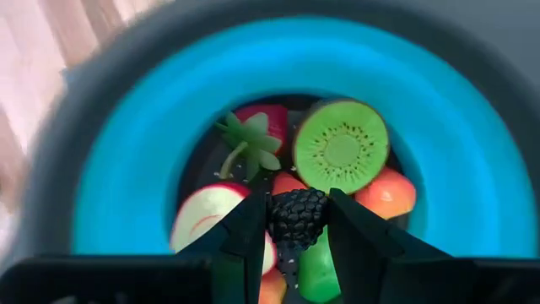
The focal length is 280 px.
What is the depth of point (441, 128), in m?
0.122
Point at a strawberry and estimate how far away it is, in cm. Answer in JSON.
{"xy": [252, 127], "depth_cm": 13.8}
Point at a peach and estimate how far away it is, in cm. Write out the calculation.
Pixel: (388, 190)
Opposite edges: (371, 182), (412, 210)
Apparent size = √((412 − 371)² + (210 − 182)²) = 50 px
Physical size ≈ 2.7 cm
Depth = focal length × physical size / apparent size = 280 × 2.7 / 50 = 15.1 cm
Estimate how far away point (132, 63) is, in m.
0.098
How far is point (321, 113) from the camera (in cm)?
13.1
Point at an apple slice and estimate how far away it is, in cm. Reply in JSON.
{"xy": [209, 216], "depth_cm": 14.3}
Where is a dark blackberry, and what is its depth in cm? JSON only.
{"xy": [297, 223], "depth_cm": 9.8}
